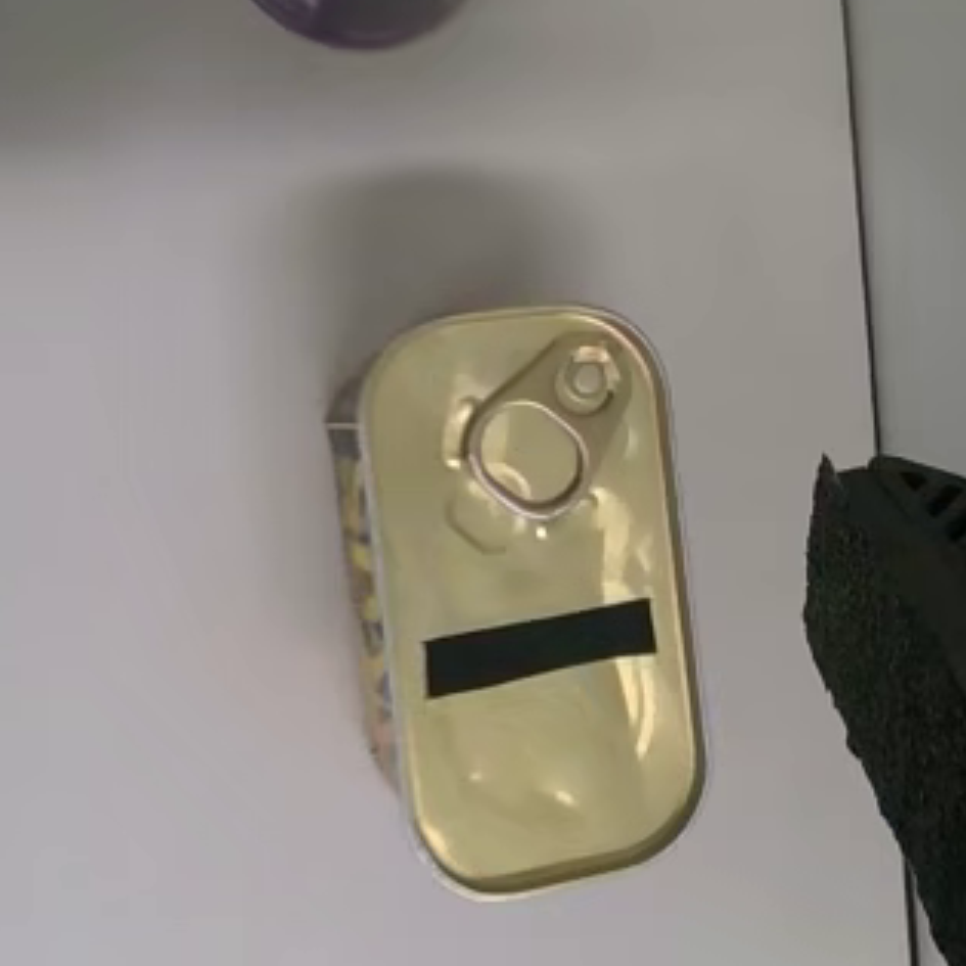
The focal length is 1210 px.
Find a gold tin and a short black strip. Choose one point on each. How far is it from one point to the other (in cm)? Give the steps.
Gold tin: at (504, 437), depth ≈ 19.0 cm
Short black strip: at (498, 654), depth ≈ 19.1 cm
Difference in the image plane ≈ 3.4 cm
Depth difference = 19.1 − 19.0 = 0.1 cm
Total distance = √(difference in the image plane² + depth difference²) = √(3.4² + 0.1²) = 3.4 cm
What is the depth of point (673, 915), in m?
0.270
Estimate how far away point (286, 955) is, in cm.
24.7
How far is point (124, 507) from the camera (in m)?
0.239
